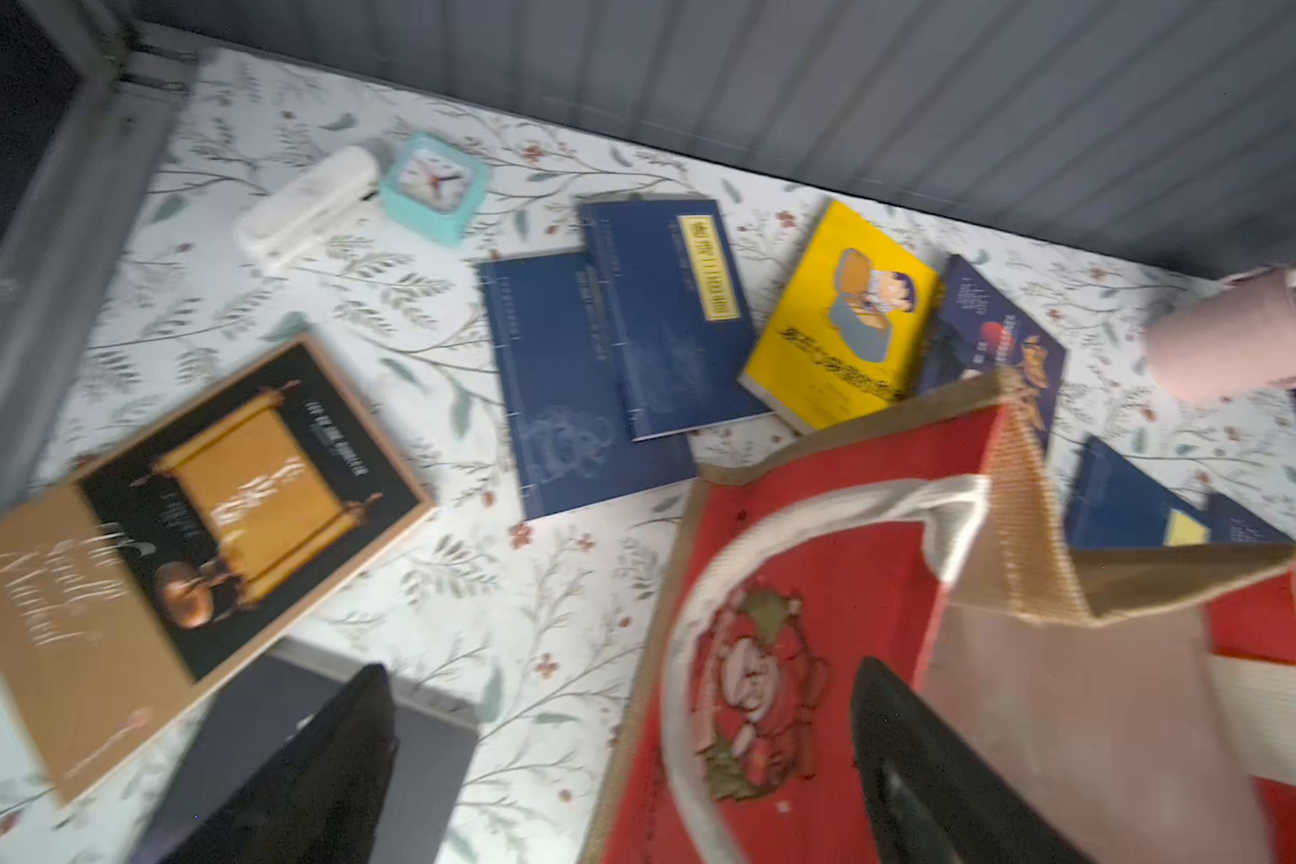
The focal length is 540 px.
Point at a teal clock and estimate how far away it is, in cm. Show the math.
Pixel: (435, 186)
Opposite edges: (388, 167), (476, 211)
Size in pixels = √((476 - 388)² + (211 - 167)²) = 98 px
True size ≈ 6.9 cm
Distance = focal length · true size / size in pixels = 540 · 6.9 / 98 = 38.0 cm
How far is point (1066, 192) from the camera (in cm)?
53.3
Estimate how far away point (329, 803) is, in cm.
7.5
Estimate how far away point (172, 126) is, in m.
0.40
